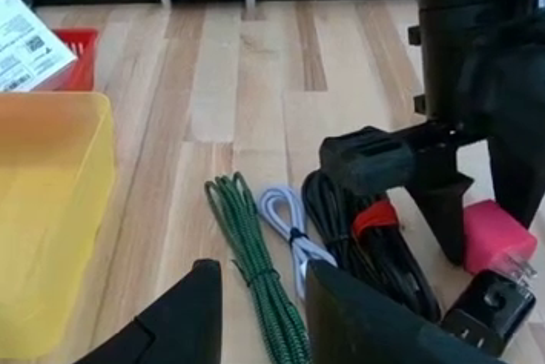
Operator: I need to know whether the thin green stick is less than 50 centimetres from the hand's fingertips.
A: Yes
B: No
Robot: A
